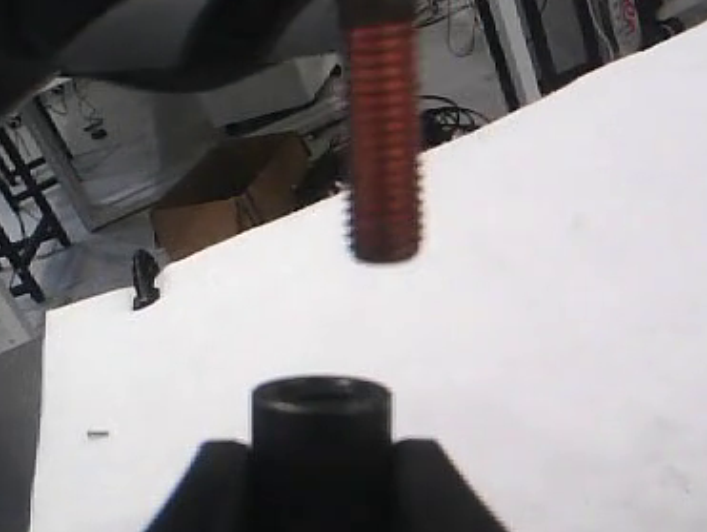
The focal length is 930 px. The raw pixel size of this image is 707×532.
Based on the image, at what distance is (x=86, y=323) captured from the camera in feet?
2.288

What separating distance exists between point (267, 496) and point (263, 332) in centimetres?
48.3

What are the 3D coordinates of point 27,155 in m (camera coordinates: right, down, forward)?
(-1.146, -0.389, 3.249)

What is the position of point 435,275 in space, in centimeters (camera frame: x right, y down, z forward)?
(5.0, 0.6, 57.3)

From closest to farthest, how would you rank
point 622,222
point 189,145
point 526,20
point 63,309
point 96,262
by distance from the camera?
point 622,222 < point 63,309 < point 526,20 < point 96,262 < point 189,145

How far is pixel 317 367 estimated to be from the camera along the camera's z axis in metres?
0.537

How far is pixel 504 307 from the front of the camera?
0.519 metres

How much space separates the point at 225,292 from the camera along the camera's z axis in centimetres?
65.6

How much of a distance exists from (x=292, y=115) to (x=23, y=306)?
3.613 ft

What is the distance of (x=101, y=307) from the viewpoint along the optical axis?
2.330 ft

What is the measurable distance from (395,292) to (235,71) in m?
0.418

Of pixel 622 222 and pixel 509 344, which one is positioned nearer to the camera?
pixel 509 344

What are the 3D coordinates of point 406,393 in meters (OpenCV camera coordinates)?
(0.028, 0.066, 0.486)

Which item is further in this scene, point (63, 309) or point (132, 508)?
point (63, 309)

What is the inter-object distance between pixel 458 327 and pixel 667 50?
0.339m

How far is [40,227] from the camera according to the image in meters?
2.856

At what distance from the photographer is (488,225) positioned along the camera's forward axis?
60.0 centimetres

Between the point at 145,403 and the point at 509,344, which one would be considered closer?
the point at 509,344

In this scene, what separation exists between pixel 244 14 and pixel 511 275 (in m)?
0.411

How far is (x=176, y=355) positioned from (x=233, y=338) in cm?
4.1

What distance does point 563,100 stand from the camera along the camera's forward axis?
71.9cm

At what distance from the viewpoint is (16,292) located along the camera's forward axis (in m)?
2.649

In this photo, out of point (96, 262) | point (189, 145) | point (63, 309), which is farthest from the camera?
point (189, 145)
